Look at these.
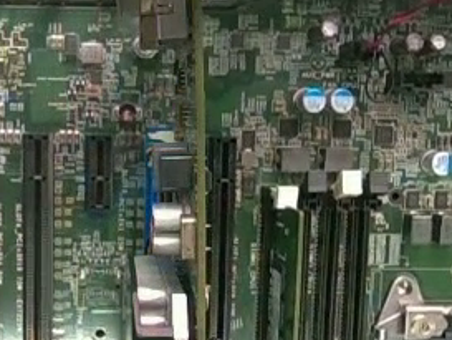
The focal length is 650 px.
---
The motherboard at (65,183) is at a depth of 217 mm.
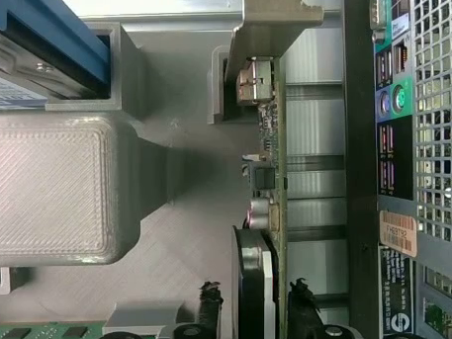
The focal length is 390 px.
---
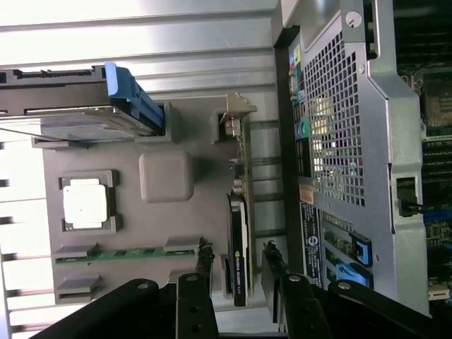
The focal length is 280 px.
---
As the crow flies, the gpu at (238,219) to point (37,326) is 266 mm.
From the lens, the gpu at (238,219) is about 223 mm away.
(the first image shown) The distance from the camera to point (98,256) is 221 mm.
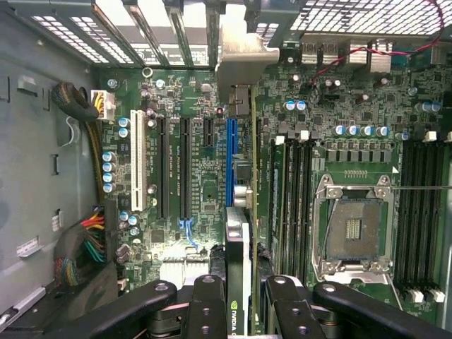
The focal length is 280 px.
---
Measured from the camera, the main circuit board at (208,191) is 253 mm away.
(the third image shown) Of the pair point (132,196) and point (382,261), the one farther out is point (132,196).
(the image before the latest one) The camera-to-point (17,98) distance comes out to 141 mm.
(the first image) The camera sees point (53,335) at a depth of 220 mm.
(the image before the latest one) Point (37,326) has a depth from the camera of 303 mm.
